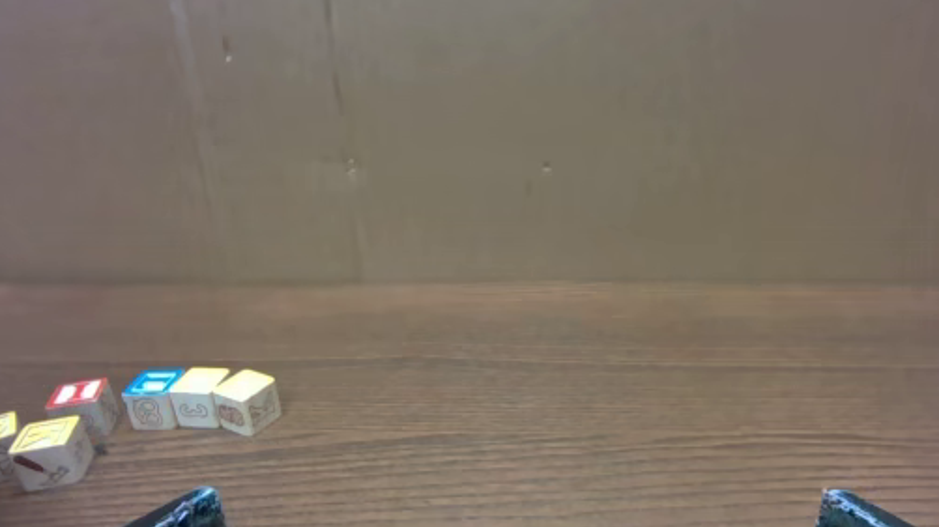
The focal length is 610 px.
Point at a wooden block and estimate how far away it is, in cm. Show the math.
Location: (55, 449)
Opposite edges: (45, 420), (58, 484)
Apparent span = √((58 - 45)² + (484 - 420)²) = 65 px
Actual span ≈ 4.0 cm
Distance from the camera = focal length · actual span / apparent span = 610 · 4.0 / 65 = 37.5 cm
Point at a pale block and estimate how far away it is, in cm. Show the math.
Location: (191, 395)
Opposite edges: (196, 426), (201, 366)
Apparent span = √((201 - 196)² + (426 - 366)²) = 60 px
Actual span ≈ 4.1 cm
Distance from the camera = focal length · actual span / apparent span = 610 · 4.1 / 60 = 41.7 cm
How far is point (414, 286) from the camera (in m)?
0.63
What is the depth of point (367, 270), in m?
0.63
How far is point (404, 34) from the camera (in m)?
0.53
